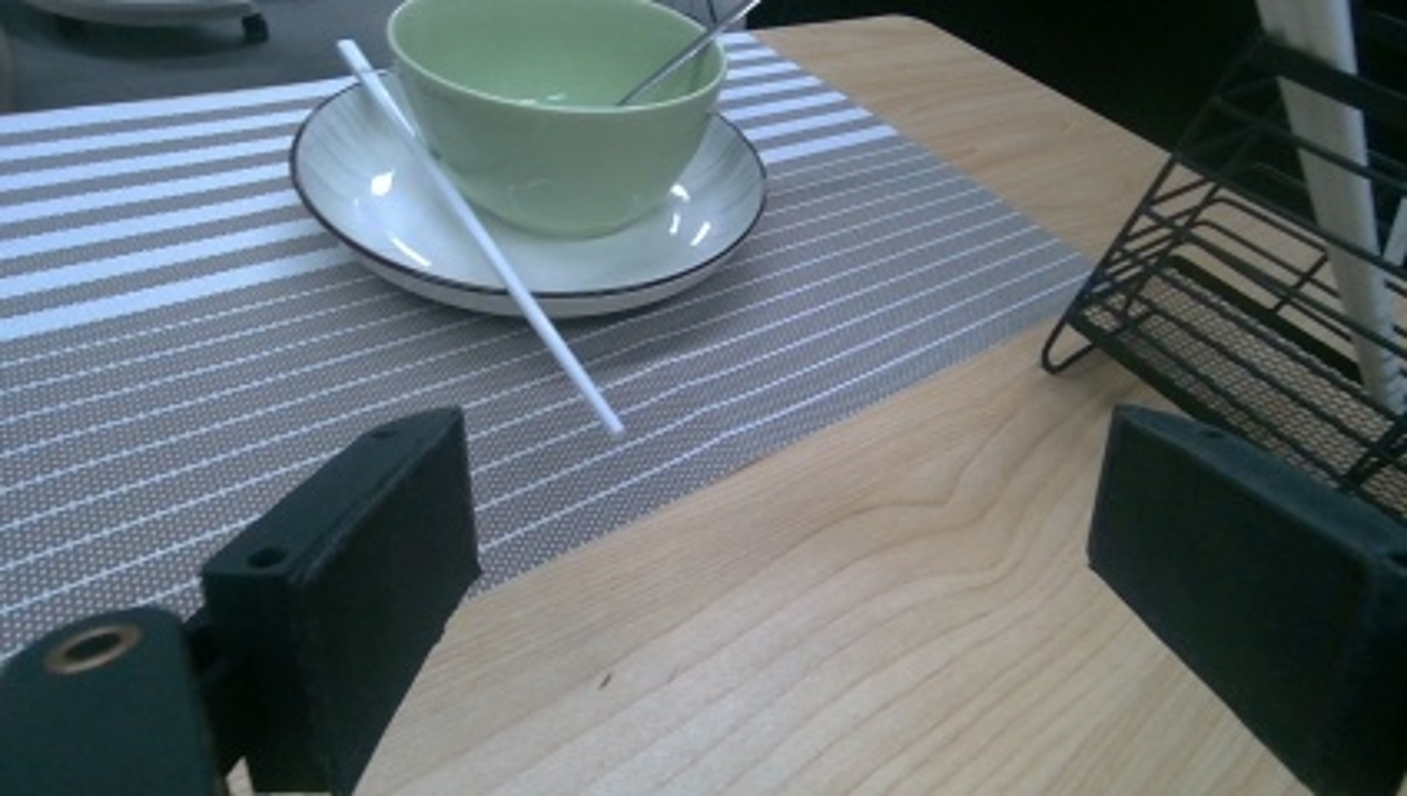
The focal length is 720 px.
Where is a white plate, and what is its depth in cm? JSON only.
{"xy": [363, 190], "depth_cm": 27.9}
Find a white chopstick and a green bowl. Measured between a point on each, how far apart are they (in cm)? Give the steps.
White chopstick: at (360, 64), depth ≈ 29.8 cm
Green bowl: at (519, 71), depth ≈ 30.8 cm
Gap across the image ≈ 6.4 cm
Depth gap = 30.8 − 29.8 = 1.0 cm
Distance = √(gap across the image² + depth gap²) = √(6.4² + 1.0²) = 6.5 cm
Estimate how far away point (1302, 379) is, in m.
0.306
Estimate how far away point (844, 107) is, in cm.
42.9
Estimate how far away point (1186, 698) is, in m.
0.198
